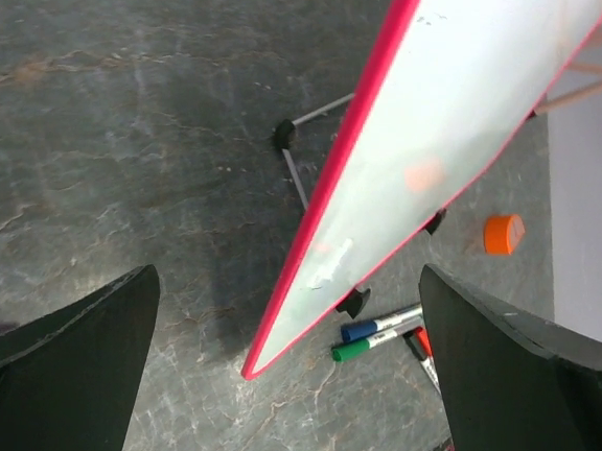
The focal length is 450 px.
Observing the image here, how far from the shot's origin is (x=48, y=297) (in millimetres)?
240

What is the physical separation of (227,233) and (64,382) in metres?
0.236

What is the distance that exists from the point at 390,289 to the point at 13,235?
1.104 feet

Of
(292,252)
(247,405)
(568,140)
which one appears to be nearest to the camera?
(292,252)

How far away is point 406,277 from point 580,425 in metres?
0.421

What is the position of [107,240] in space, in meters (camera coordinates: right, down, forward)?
(-0.113, 0.009, 0.262)

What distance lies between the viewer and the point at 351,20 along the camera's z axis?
0.427m

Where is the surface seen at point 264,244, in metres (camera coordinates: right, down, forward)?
(-0.028, 0.015, 0.346)

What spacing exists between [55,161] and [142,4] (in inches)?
4.55

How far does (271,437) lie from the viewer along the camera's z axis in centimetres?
34.7

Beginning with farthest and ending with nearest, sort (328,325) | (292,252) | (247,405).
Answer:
(328,325) → (247,405) → (292,252)

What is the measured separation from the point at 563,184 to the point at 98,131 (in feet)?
2.697

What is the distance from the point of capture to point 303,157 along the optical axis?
0.378 m

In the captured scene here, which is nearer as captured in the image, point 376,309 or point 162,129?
point 162,129

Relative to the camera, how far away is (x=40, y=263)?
23.7 centimetres

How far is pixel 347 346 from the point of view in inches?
15.75

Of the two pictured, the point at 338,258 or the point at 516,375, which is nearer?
the point at 516,375

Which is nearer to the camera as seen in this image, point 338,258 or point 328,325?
point 338,258

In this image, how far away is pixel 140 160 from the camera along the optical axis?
278mm

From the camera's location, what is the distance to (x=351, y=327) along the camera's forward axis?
0.406 metres

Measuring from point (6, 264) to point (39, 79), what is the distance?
3.91 inches

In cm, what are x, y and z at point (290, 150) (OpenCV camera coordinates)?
(-0.9, -6.1, 36.6)

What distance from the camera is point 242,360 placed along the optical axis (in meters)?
0.329
